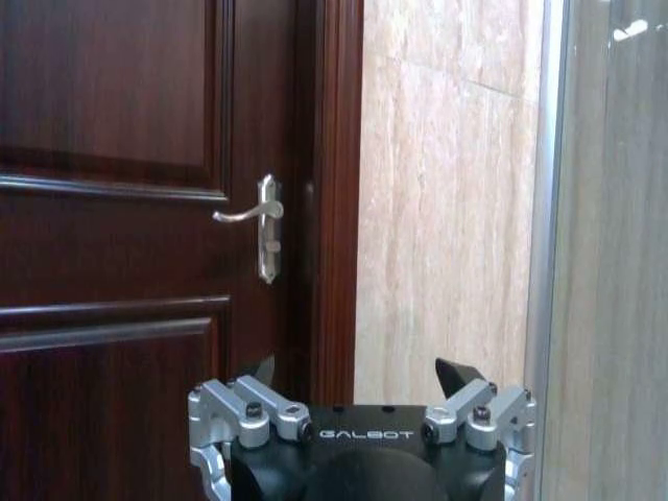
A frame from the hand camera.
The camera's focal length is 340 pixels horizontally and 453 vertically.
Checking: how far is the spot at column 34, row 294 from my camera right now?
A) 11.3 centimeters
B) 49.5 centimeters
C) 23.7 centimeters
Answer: B
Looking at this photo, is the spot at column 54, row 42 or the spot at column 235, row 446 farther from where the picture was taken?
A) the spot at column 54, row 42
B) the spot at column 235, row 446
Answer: A
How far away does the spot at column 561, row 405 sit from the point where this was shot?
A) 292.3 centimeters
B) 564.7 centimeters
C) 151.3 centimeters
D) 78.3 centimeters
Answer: D
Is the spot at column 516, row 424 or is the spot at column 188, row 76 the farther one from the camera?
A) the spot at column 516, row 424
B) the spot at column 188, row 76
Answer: B
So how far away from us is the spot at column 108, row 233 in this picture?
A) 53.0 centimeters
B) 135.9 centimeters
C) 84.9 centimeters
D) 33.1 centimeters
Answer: A
